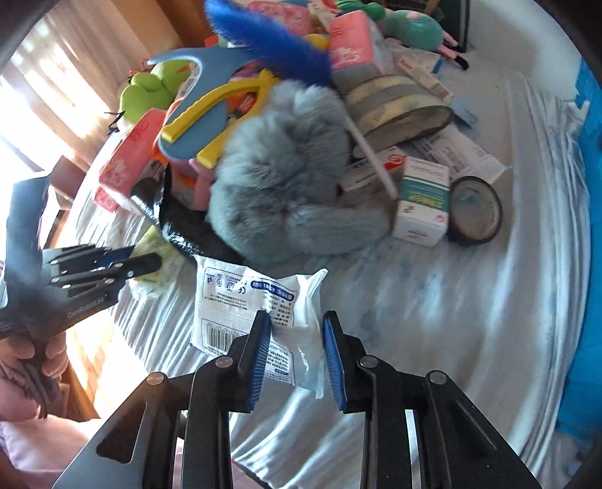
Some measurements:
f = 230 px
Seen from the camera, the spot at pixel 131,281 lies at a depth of 0.184 m.
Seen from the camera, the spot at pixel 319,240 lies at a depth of 0.148 m.
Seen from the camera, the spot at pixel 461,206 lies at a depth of 0.144 m.
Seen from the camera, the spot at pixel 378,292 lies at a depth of 0.158 m.
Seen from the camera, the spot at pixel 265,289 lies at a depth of 0.124 m.
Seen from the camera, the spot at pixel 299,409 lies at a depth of 0.141 m.
